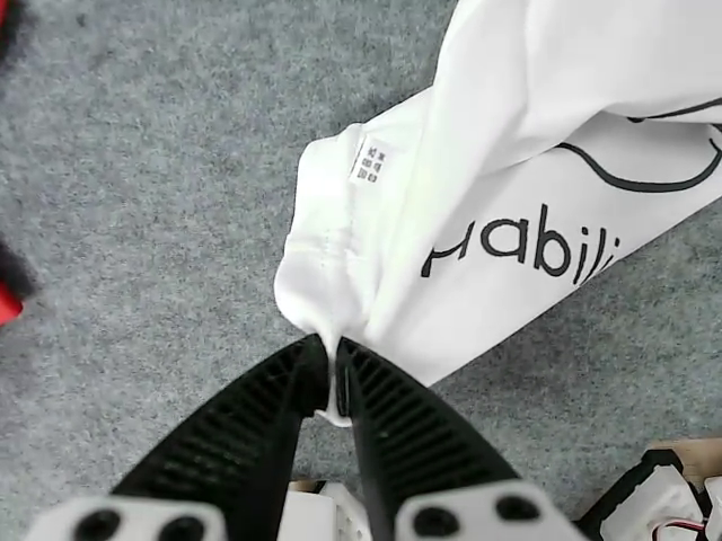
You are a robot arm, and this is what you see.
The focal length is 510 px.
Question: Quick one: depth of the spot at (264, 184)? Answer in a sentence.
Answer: Judging by eye, the spot at (264, 184) is 219 mm from the camera.

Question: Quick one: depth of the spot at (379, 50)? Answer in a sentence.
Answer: Judging by eye, the spot at (379, 50) is 198 mm from the camera.

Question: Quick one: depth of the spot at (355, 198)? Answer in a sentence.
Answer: Judging by eye, the spot at (355, 198) is 167 mm from the camera.

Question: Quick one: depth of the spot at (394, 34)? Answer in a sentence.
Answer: Judging by eye, the spot at (394, 34) is 196 mm from the camera.

